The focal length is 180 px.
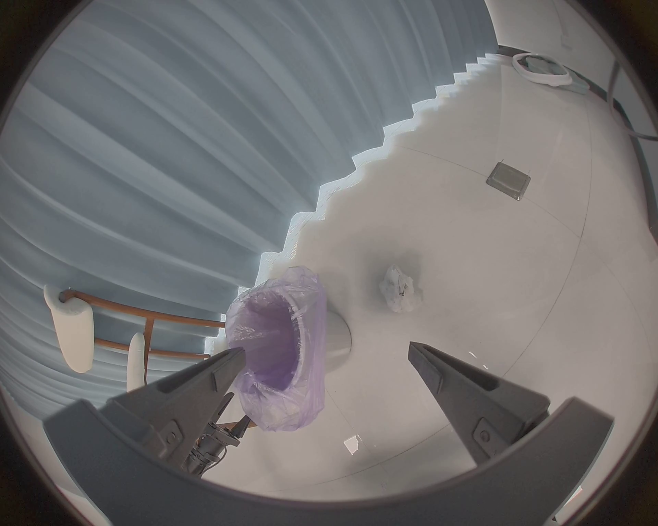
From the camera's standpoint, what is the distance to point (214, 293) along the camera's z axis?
665 millimetres

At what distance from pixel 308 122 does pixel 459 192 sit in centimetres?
50.4

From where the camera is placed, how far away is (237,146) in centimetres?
41.5

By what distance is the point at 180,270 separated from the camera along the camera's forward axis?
21.44 inches

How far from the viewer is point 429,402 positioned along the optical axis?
286mm

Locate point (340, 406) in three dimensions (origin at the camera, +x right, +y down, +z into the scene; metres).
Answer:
(0.032, 0.367, 0.380)

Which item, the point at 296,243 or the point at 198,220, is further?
the point at 296,243

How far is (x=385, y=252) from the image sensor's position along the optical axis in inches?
19.96

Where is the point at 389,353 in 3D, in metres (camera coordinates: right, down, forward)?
(0.152, 0.222, 0.398)

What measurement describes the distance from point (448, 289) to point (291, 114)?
25.15 inches

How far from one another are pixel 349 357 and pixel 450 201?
0.53 metres

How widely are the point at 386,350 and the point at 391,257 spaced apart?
0.25 m

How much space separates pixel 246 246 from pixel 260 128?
1.415ft

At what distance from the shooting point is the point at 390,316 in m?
0.43

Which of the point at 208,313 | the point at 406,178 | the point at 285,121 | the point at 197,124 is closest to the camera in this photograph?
the point at 197,124

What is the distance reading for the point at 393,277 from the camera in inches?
15.46

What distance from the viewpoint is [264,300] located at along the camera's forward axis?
0.33 metres

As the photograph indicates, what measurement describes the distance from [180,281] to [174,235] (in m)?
0.19

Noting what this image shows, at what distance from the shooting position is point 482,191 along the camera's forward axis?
0.40m

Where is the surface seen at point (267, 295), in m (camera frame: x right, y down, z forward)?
(-0.115, 0.060, 0.325)

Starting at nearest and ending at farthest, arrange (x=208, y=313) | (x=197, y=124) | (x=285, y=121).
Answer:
(x=197, y=124) < (x=285, y=121) < (x=208, y=313)

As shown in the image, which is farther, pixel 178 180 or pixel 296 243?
pixel 296 243

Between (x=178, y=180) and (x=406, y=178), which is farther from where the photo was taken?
(x=406, y=178)
